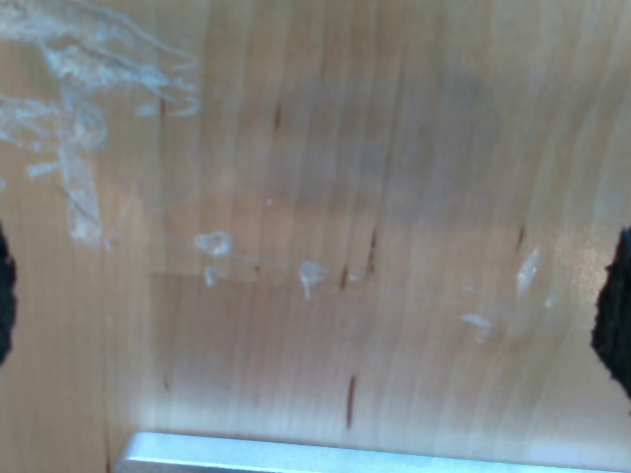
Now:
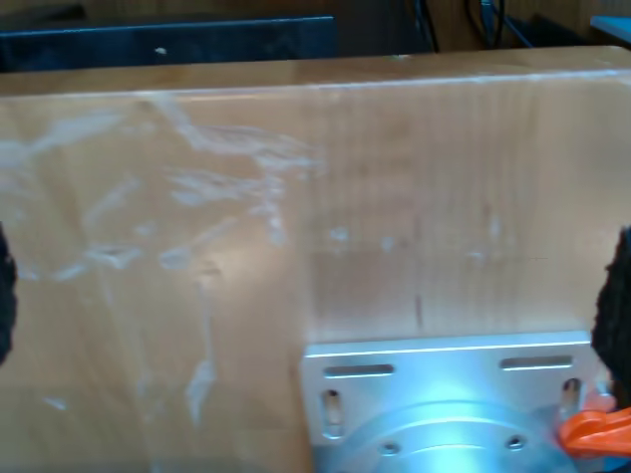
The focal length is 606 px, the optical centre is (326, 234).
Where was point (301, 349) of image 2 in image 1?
[125, 437]
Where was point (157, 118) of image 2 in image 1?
out of view
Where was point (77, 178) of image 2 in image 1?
out of view
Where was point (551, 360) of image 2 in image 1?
out of view
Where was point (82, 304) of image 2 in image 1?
out of view
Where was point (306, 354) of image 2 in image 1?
[128, 454]
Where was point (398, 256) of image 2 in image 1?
[327, 302]
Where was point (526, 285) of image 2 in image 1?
[556, 388]
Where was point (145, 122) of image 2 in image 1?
out of view
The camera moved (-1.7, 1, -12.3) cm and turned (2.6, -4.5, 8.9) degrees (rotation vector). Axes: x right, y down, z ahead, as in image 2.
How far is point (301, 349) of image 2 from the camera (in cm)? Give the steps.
Match in image 1: (125, 437)
Lens distortion: small
With the camera's turn undone = (125, 437) rotated by (-2.6, 4.5, -8.9) degrees = (209, 489)
Shift in y = 489 - 349 = 140 px
Pixels from centre = 489 - 234 = 255 px
Depth = (focal length · move down - pixels from centre · move ahead) / shift = (606 · 1 - 255 · (-12.3)) / 140 = (606 - (-3136.5)) / 140 = 3742.5 / 140 = 26.7 cm
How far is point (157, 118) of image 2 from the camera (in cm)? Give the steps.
Match in image 1: out of view, so can't triangulate
Estimated depth ≈ 22.4 cm
